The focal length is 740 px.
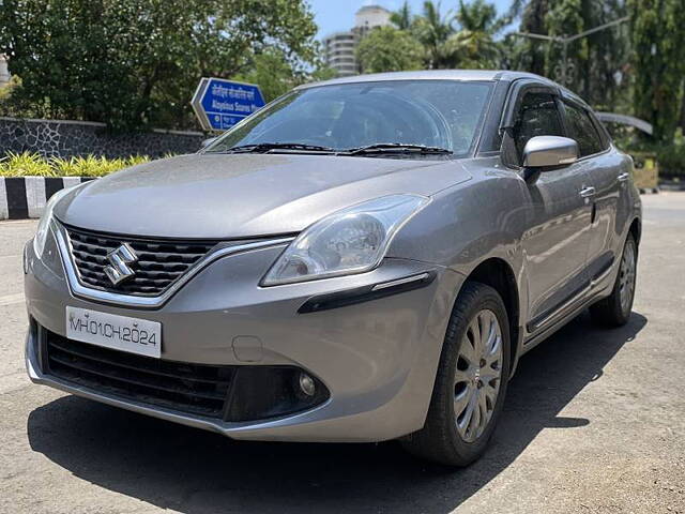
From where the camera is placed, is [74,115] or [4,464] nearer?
[4,464]

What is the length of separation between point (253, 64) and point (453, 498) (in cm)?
1867

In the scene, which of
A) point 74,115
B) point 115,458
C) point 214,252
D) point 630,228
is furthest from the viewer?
point 74,115

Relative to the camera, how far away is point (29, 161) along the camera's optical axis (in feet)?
34.8

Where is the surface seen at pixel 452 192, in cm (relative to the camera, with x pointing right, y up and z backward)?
(42, 25, -281)

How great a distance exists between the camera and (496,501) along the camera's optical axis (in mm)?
2643

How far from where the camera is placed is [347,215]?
251cm

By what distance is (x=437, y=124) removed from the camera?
11.4ft

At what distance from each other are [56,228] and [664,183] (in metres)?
31.8

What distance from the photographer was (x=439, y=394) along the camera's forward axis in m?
2.62

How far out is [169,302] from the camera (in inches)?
94.7

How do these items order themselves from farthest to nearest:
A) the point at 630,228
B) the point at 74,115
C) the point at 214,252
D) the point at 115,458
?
the point at 74,115, the point at 630,228, the point at 115,458, the point at 214,252

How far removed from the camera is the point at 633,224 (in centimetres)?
535

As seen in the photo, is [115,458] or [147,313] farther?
[115,458]

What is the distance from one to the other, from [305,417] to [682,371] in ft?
9.15

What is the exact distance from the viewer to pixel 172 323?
7.86ft

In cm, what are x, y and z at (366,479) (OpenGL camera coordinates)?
(9, -84, -278)

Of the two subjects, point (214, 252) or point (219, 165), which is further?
point (219, 165)

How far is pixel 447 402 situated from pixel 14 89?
16.1m

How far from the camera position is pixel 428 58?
139ft

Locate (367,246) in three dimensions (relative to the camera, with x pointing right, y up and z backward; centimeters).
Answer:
(8, 3, -246)

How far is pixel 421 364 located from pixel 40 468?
1.49 m

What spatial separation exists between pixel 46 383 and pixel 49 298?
0.35m
